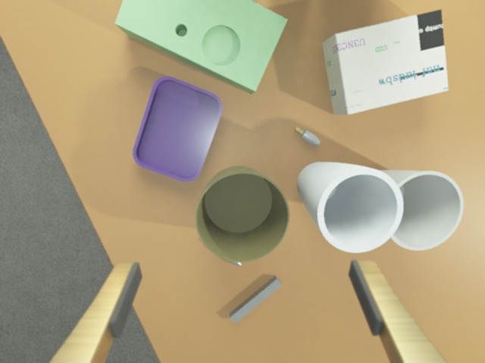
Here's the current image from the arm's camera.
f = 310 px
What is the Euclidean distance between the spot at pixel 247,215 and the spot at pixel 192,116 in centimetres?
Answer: Around 13 centimeters
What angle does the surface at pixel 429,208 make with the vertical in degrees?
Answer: Around 9 degrees
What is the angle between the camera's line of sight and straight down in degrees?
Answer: Around 12 degrees
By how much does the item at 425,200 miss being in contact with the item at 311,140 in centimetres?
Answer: Around 7 centimeters
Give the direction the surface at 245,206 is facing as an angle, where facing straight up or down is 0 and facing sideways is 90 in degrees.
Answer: Around 0 degrees
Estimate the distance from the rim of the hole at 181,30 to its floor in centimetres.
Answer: Around 2 centimeters
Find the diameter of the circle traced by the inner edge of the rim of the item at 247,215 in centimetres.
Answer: Around 9 centimeters
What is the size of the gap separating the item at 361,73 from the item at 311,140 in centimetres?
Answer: Around 3 centimeters
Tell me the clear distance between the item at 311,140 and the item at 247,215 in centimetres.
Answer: Around 6 centimeters
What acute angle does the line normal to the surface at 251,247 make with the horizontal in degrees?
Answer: Around 4 degrees
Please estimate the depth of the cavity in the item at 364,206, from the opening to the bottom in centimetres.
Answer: Around 10 centimeters
